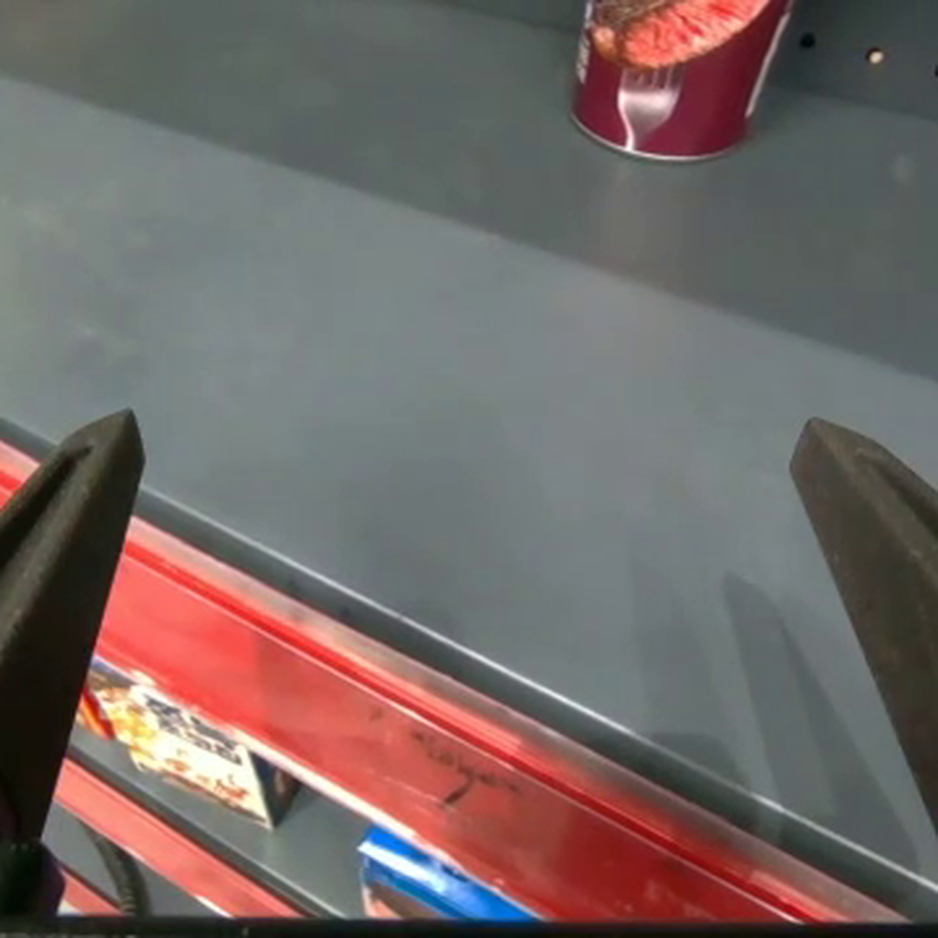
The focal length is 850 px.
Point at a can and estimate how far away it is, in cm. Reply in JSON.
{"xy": [673, 53], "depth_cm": 32.0}
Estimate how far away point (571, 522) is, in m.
0.219
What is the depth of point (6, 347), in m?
0.267
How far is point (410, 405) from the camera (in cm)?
24.6
